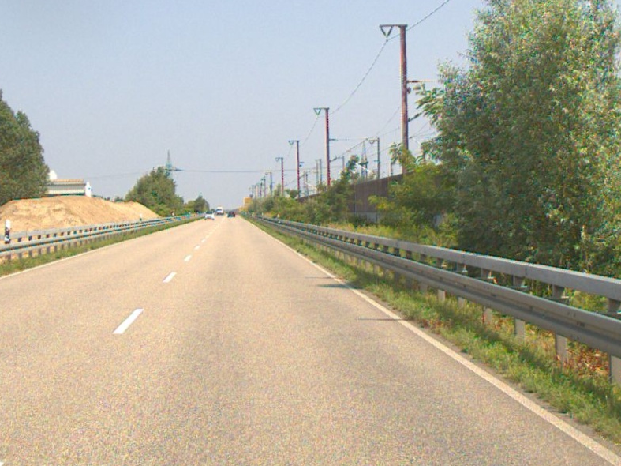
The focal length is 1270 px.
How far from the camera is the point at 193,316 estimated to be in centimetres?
1813

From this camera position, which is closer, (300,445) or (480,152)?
(300,445)

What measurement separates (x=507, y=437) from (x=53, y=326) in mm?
9068

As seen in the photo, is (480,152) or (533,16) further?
(480,152)

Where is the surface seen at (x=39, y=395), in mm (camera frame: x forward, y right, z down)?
(10392, -2217, 1269)

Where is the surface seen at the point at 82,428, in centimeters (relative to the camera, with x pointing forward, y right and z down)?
(890, -160, 130)

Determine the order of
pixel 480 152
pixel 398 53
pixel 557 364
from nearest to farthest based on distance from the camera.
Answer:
1. pixel 557 364
2. pixel 480 152
3. pixel 398 53

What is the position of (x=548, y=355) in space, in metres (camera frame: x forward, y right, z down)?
(13.24, 2.44, 1.20)

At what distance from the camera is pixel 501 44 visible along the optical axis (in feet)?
84.2

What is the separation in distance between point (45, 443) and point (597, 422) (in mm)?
3967

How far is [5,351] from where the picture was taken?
13.5m

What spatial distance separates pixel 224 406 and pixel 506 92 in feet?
52.3

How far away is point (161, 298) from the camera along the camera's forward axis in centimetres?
2153

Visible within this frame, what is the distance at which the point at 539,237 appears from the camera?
78.8ft

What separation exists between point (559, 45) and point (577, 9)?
71cm

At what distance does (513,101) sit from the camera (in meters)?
24.2

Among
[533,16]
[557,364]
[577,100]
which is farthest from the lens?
[533,16]

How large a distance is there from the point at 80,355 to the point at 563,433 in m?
6.10

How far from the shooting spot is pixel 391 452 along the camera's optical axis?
321 inches

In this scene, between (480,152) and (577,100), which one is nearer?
(577,100)

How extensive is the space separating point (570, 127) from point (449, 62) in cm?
330

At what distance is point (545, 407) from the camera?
10100mm

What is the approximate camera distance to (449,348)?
14.2 m
